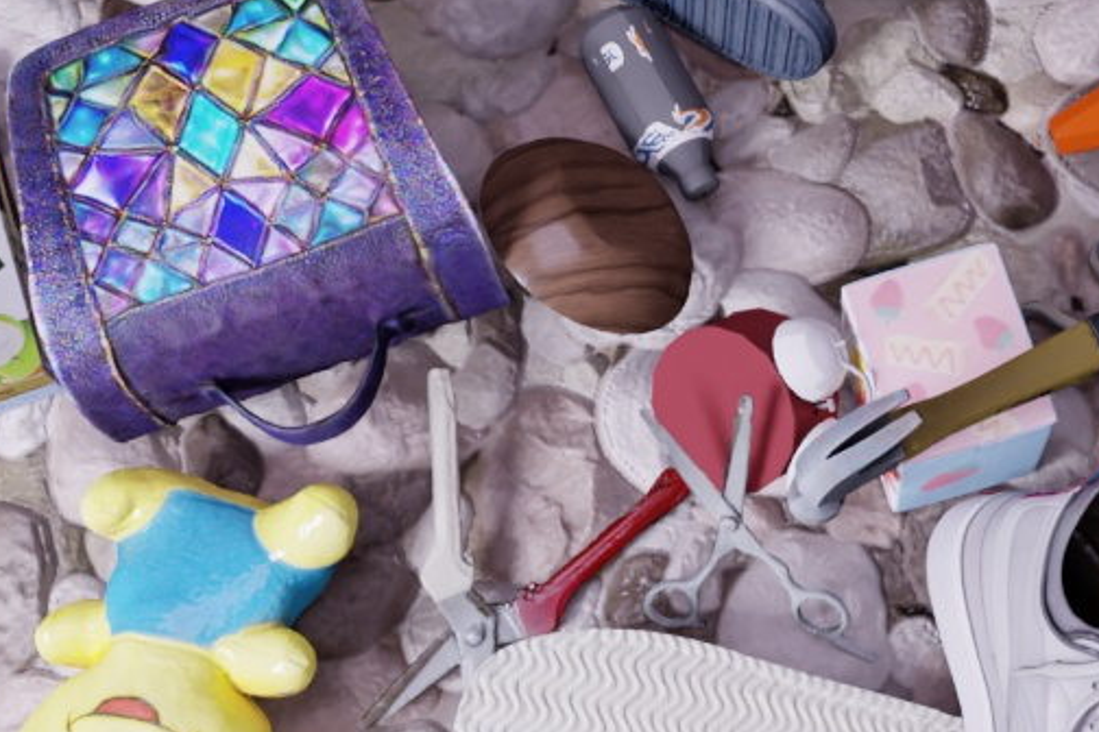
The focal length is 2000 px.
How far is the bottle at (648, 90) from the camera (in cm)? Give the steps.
Edge pixels: (604, 13), (708, 196)
Actual size ≈ 10.9 cm
Apparent size = √((708 − 604)² + (196 − 13)²) = 210 px
Distance = focal length × actual size ÷ apparent size = 2000 × 10.9 ÷ 210 = 103.8 cm
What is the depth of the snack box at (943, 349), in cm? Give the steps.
Edge pixels: (910, 263), (982, 489)
Actual size ≈ 11.4 cm
Apparent size = √((982 − 910)² + (489 − 263)²) = 237 px
Distance = focal length × actual size ÷ apparent size = 2000 × 11.4 ÷ 237 = 96.2 cm
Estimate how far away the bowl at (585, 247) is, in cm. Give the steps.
Edge pixels: (486, 232), (689, 234)
Actual size ≈ 10.0 cm
Apparent size = √((689 − 486)² + (234 − 232)²) = 203 px
Distance = focal length × actual size ÷ apparent size = 2000 × 10.0 ÷ 203 = 98.5 cm
